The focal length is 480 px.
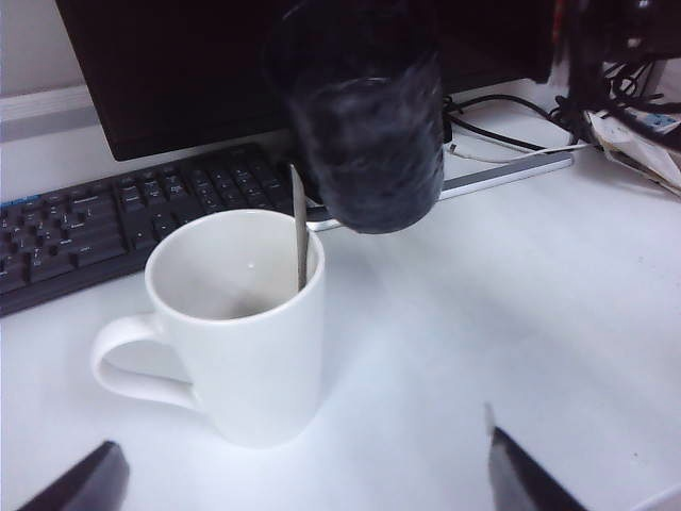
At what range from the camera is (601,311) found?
1.225 feet

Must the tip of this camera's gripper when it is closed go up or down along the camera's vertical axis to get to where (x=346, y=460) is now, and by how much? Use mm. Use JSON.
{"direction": "down", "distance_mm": 82}

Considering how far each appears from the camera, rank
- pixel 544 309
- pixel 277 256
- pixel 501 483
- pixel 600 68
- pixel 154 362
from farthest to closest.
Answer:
pixel 544 309 → pixel 154 362 → pixel 277 256 → pixel 600 68 → pixel 501 483

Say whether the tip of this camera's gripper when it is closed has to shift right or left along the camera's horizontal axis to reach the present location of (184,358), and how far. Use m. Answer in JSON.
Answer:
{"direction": "left", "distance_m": 0.072}

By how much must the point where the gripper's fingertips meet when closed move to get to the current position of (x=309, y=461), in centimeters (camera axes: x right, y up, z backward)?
(-1.5, -8.3, -19.0)

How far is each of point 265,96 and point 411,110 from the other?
0.775ft

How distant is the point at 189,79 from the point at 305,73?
8.41 inches

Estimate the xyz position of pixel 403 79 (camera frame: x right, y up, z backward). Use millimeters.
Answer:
(21, 68, -185)

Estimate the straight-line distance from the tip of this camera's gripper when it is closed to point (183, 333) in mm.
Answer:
138

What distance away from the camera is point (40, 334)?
35.6 centimetres

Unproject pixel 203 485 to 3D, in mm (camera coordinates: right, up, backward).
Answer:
(-83, -130, -275)

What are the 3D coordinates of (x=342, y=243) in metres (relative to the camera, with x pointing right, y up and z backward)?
(-0.007, 0.012, -0.434)

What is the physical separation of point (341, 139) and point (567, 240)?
31.0 centimetres

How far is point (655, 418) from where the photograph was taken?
30.5 cm

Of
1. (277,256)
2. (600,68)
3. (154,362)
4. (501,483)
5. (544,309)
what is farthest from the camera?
(544,309)

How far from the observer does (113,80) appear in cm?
34.9

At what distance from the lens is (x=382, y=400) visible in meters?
0.315

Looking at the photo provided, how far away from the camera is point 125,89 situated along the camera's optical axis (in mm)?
356

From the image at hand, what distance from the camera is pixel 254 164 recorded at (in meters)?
0.483

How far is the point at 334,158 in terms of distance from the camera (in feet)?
0.707

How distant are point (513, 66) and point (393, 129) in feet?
0.246

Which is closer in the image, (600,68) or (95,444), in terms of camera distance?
(600,68)

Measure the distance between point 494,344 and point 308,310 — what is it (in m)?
0.177

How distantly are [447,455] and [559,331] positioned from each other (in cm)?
13.5

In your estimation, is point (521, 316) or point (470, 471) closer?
point (470, 471)

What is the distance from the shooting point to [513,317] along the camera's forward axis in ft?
1.210

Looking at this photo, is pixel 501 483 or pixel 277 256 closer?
pixel 501 483
